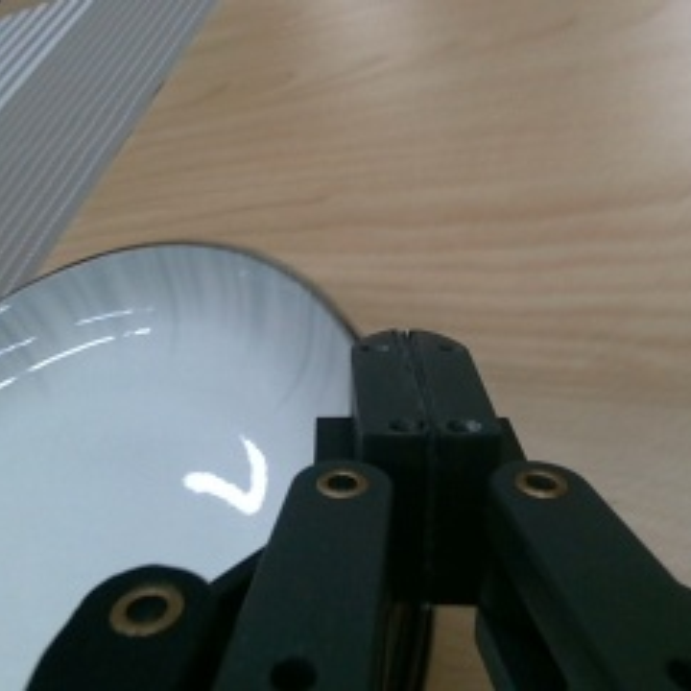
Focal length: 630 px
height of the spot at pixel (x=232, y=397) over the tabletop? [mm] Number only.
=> 23
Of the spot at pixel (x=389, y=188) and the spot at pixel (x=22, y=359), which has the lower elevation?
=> spot at pixel (x=389, y=188)
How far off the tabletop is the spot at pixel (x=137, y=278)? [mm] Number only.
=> 42
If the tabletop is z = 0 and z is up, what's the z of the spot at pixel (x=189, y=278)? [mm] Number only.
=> 40
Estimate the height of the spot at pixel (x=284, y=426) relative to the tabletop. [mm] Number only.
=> 22
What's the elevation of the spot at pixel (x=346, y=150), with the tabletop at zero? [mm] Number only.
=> 0
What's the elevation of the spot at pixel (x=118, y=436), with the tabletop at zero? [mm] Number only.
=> 20
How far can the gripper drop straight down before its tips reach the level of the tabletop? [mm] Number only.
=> 58
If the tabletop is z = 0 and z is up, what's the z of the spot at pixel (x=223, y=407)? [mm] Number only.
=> 21
